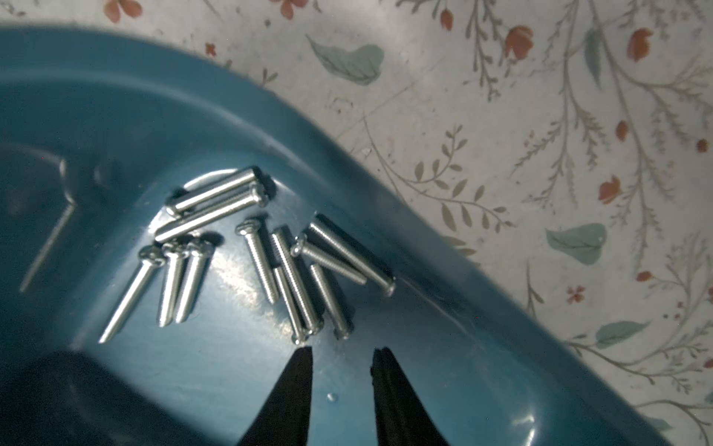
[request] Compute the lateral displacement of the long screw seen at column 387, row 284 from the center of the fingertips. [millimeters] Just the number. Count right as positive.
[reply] 17
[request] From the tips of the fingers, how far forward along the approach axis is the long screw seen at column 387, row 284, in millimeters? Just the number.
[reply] 23
